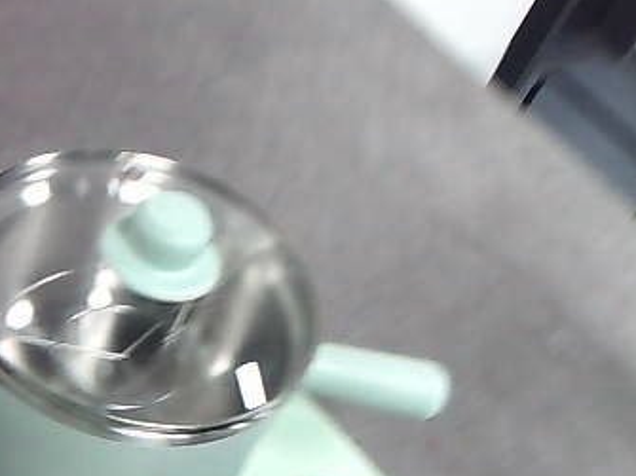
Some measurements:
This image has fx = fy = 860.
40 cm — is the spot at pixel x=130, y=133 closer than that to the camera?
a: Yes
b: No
b: No
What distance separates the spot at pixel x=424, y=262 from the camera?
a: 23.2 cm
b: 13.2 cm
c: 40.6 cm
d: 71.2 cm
d: 71.2 cm
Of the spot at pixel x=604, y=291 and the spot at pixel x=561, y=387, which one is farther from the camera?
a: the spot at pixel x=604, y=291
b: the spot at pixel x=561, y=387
a: the spot at pixel x=604, y=291
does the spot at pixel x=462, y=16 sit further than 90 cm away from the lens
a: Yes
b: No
a: Yes
